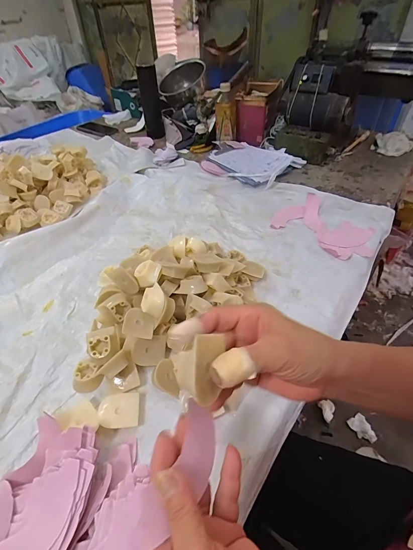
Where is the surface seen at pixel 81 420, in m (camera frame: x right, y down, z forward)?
(-0.157, 0.182, 0.364)

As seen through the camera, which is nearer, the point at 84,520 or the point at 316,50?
the point at 84,520

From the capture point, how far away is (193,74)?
1.040 metres

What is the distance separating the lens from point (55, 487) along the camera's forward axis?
28.8 centimetres

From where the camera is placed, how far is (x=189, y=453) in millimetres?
222

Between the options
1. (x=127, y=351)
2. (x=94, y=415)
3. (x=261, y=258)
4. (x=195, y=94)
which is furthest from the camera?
(x=195, y=94)

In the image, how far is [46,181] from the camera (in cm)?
73.6

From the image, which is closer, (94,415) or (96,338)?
(94,415)

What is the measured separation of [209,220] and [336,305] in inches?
12.94

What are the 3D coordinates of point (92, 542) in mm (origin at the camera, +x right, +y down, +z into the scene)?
(-106, 250, 272)

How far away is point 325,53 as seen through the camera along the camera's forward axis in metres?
0.778

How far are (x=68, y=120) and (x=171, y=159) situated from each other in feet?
3.558

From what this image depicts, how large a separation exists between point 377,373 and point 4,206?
2.411 feet

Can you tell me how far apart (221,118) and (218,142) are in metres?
0.070

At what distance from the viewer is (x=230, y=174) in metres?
0.804

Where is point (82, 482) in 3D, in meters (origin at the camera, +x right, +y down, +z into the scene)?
(-0.125, 0.209, 0.294)

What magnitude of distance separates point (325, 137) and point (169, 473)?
891mm

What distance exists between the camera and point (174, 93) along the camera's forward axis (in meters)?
1.075

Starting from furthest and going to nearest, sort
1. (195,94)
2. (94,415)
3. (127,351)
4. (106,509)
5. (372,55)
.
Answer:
(195,94) > (372,55) > (127,351) > (94,415) > (106,509)

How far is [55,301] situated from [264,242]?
0.414m

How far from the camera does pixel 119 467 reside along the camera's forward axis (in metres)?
0.331

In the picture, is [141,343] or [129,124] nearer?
[141,343]

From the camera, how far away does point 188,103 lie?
106.1 cm
